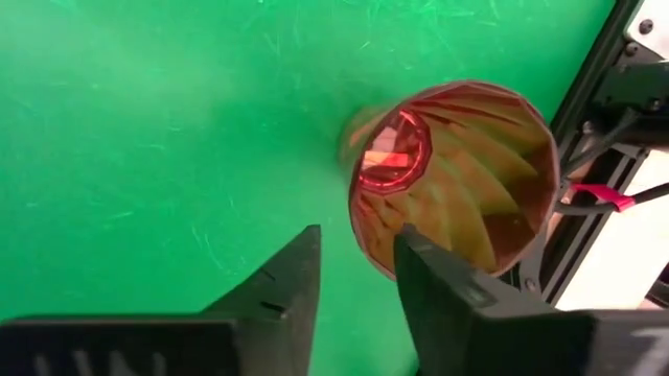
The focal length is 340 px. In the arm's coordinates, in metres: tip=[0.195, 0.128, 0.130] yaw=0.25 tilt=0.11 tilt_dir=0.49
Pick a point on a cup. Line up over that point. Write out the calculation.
Cup: pixel (459, 179)
Where the gripper would land: (328, 151)
Error right in the image ~ 0.052 m
Error up in the image ~ 0.006 m (measured parallel to the ground, though from here the point appears below the landing spot)
Image right, in the arm's axes = (cos(yaw), sin(yaw)) = (cos(0.25), sin(0.25)) = (0.969, 0.247)
Image up, in the arm's axes = (-sin(yaw), cos(yaw)) = (-0.247, 0.969)
Move = error right * image right + error up * image up = 0.052 * (0.969, 0.247) + 0.006 * (-0.247, 0.969) = (0.049, 0.019) m
Target = tip + move = (0.195, 0.128) + (0.049, 0.019) = (0.244, 0.147) m
Distance to move = sqrt(0.049**2 + 0.019**2) = 0.053 m
Lined up before moving (within 0.02 m)? 0.053 >= 0.02, so no
